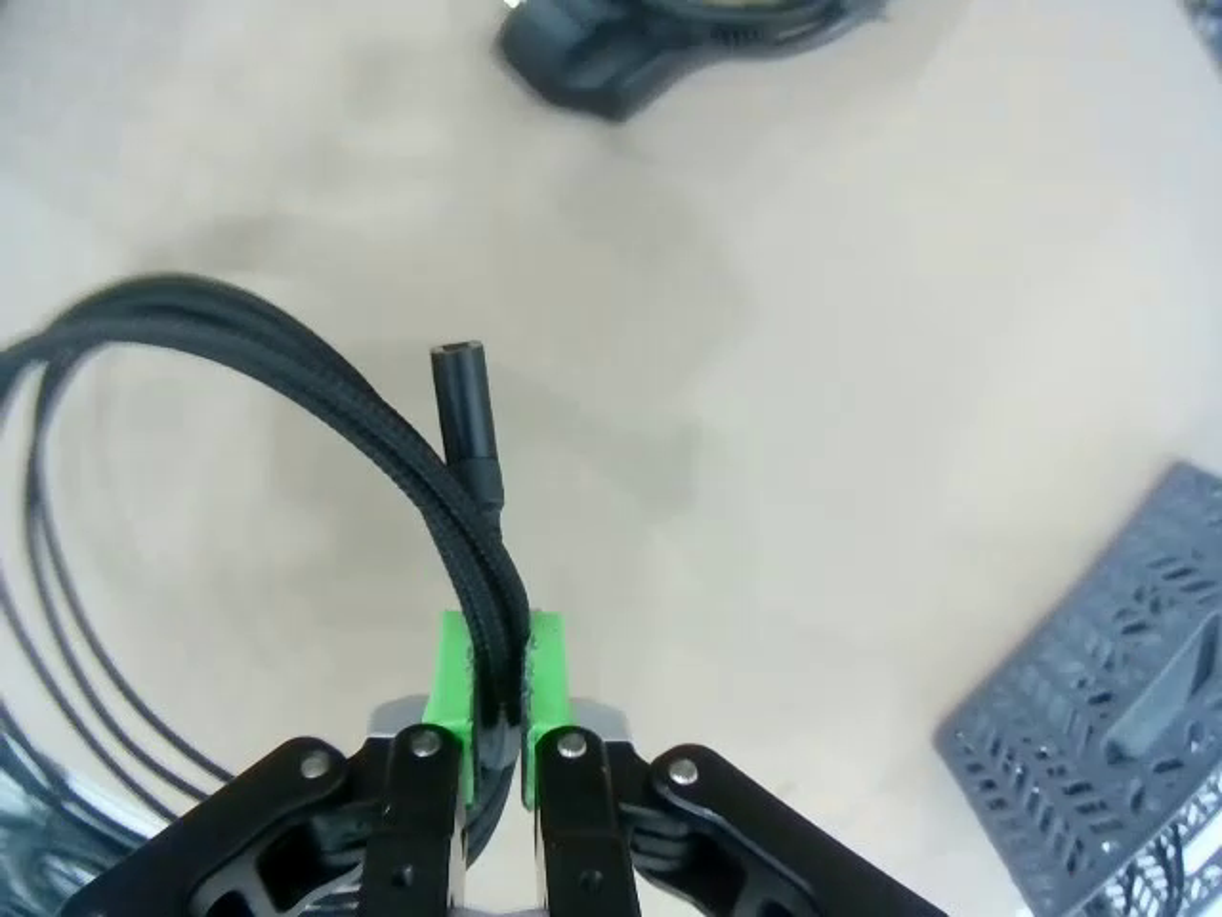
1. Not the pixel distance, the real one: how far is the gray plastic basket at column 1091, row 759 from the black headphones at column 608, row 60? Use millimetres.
approx. 303 mm
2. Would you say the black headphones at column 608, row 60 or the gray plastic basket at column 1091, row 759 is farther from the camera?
the gray plastic basket
